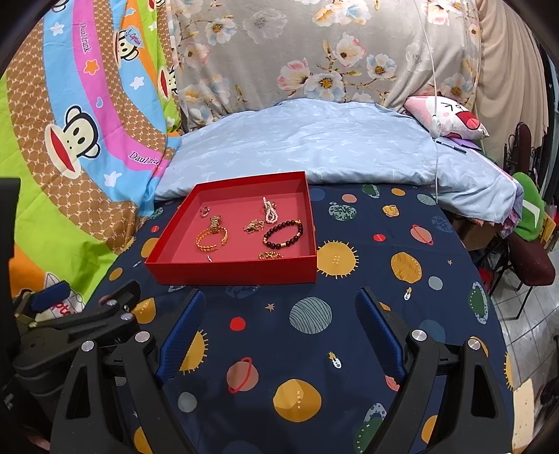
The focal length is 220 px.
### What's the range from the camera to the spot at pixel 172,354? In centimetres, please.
I'd say 6.7 centimetres.

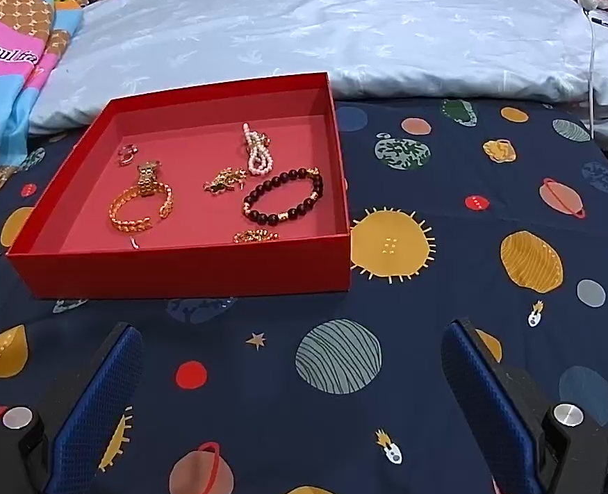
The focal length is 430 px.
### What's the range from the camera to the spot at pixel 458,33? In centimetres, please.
I'd say 54.2 centimetres.

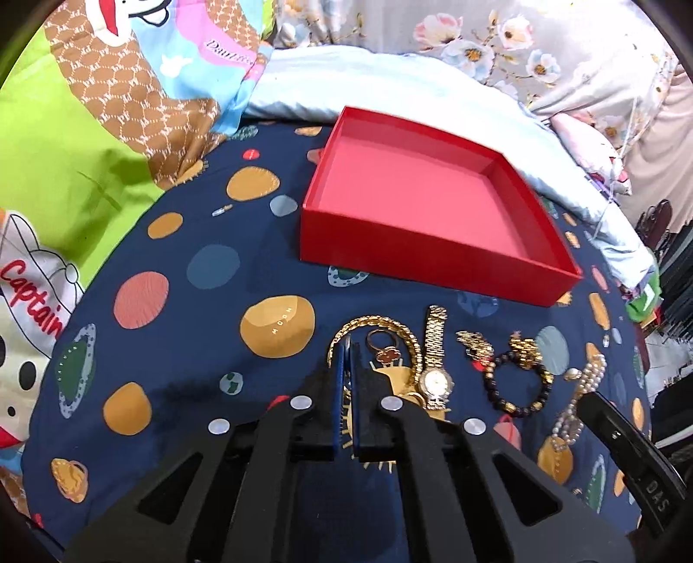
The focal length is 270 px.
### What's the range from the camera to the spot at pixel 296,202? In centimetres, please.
I'd say 23.5 centimetres.

